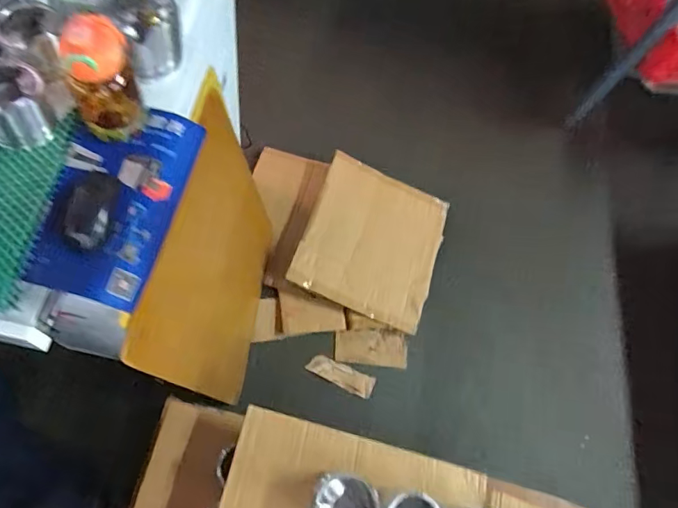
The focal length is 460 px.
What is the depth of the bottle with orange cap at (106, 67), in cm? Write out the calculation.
Opposite edges: (85, 11), (120, 139)
Real span ≈ 17.3 cm
Span in the image = √((120 - 85)² + (139 - 11)²) = 133 px
Depth = focal length × real span / span in the image = 460 × 17.3 / 133 = 59.8 cm
